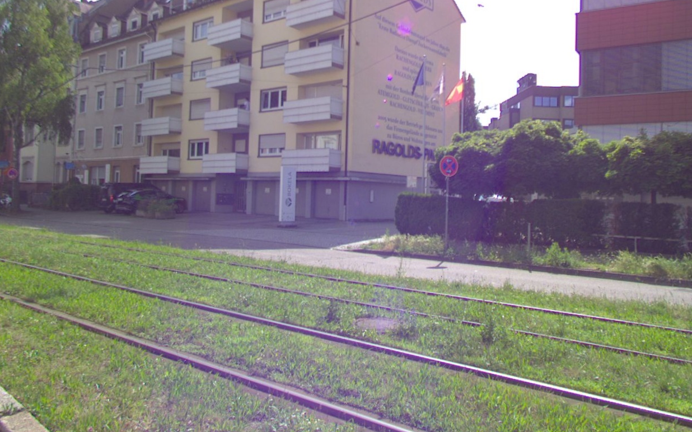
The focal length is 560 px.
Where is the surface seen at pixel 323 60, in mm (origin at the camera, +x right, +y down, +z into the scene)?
(-1220, -8405, 30408)

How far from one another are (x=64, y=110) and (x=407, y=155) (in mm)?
22651

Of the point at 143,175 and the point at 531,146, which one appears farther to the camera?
the point at 143,175

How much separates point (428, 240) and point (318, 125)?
55.0 ft

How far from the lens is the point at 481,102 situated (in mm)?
47012

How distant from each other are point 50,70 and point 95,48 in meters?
15.0

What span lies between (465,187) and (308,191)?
613 inches

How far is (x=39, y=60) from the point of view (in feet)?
127

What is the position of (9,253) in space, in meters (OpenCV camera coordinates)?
(-7.33, 0.78, 12.45)

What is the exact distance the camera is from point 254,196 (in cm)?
3602

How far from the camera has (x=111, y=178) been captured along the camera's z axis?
155ft

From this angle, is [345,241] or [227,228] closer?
[345,241]

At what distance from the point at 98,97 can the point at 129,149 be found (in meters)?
7.52

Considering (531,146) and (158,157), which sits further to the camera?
(158,157)

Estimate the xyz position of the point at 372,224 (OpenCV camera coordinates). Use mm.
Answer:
(1483, 408, 31621)

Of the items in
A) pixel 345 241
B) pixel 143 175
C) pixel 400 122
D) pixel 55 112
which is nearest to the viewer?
pixel 345 241

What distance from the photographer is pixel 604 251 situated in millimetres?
16777

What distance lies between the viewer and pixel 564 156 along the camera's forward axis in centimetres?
1750

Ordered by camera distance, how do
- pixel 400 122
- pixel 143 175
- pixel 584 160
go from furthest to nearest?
pixel 143 175
pixel 400 122
pixel 584 160

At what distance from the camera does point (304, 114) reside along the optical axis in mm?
31328

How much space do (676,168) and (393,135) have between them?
782 inches

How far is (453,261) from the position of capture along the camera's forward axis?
50.6 feet

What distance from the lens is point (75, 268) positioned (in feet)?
34.7
